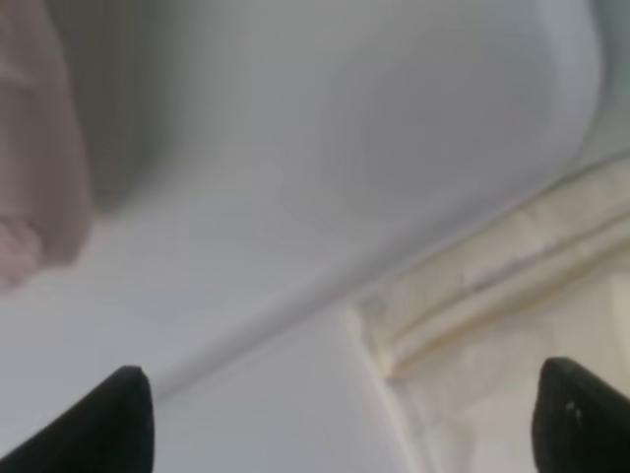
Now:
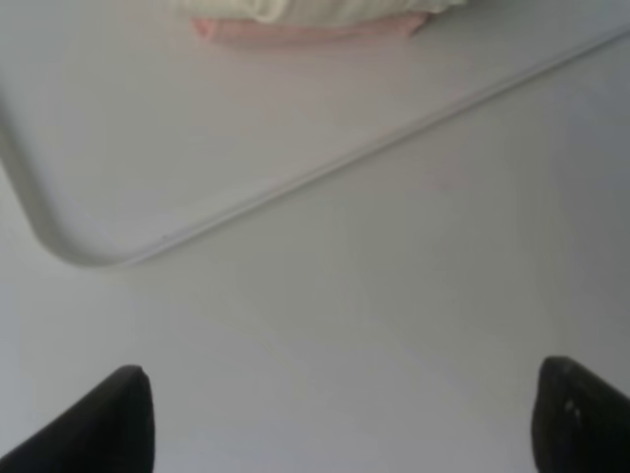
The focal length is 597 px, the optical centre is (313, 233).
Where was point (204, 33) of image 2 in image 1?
out of view
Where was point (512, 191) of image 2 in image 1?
out of view
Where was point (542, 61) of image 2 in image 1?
[322, 275]
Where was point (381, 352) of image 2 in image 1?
out of view
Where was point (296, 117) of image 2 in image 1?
out of view
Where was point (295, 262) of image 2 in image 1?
out of view
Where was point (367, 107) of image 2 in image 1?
out of view
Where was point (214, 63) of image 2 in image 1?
out of view
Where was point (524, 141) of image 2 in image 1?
[283, 422]
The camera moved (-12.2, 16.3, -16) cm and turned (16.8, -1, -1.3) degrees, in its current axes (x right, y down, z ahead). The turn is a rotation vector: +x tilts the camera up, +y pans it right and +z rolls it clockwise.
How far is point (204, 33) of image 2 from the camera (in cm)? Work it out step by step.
Same point in image 1: out of view, so can't triangulate
Estimated depth ~ 30.8 cm
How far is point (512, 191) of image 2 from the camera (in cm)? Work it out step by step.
Same point in image 1: out of view, so can't triangulate
Estimated depth ~ 32.1 cm
